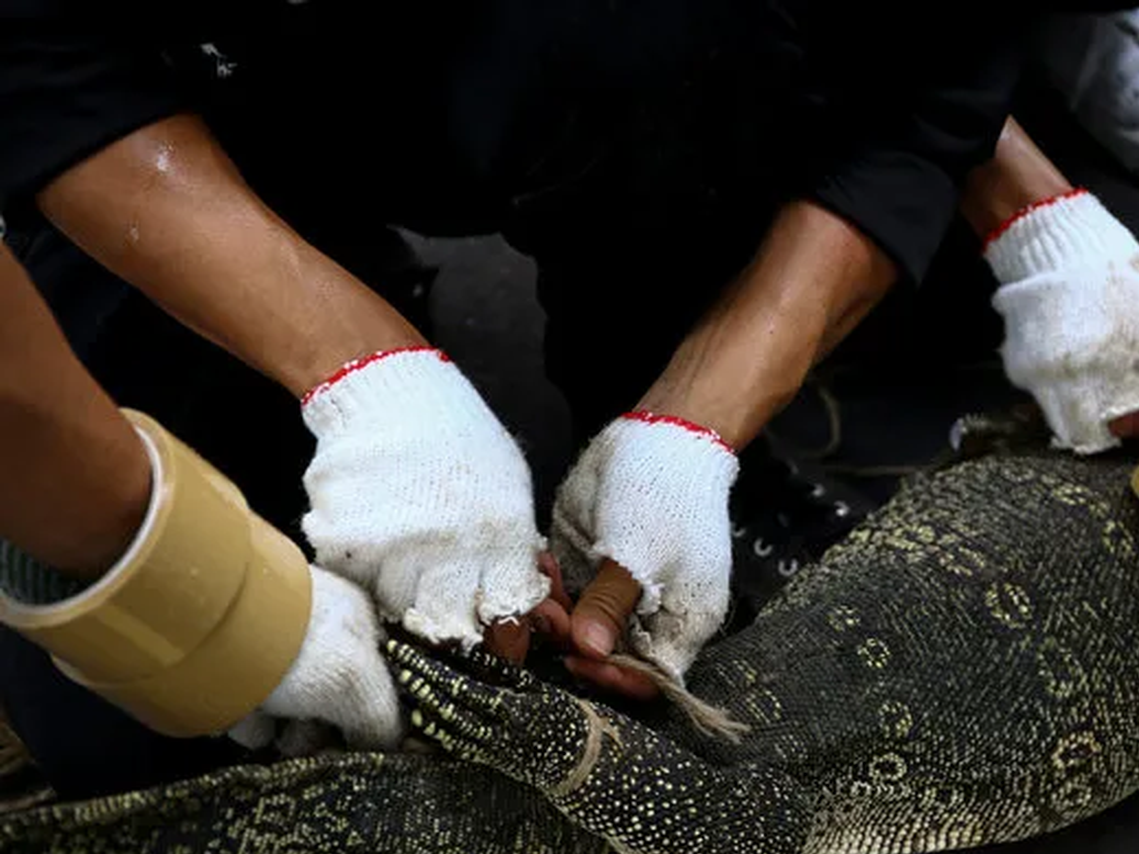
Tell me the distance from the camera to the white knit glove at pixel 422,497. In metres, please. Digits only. 0.953
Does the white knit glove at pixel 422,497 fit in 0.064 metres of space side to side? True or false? false
